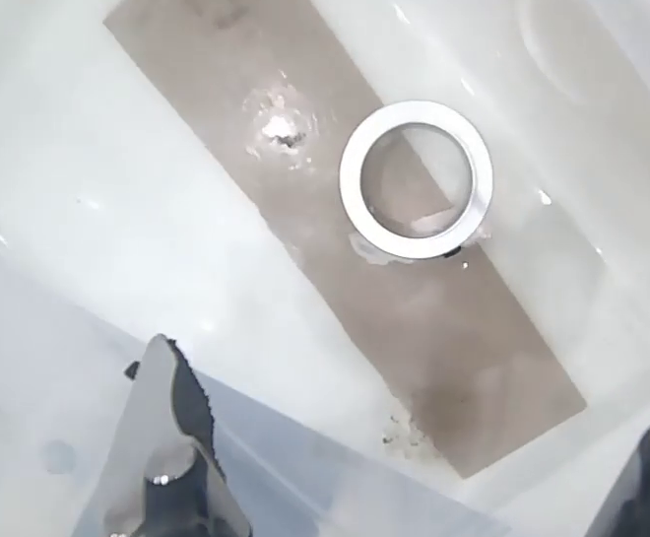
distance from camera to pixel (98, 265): 19.8 cm
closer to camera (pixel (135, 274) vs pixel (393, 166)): pixel (393, 166)
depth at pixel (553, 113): 15.1 cm
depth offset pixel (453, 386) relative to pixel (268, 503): -2.9 cm
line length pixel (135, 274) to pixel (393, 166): 10.6 cm
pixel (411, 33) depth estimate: 15.6 cm
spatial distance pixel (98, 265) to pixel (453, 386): 14.4 cm
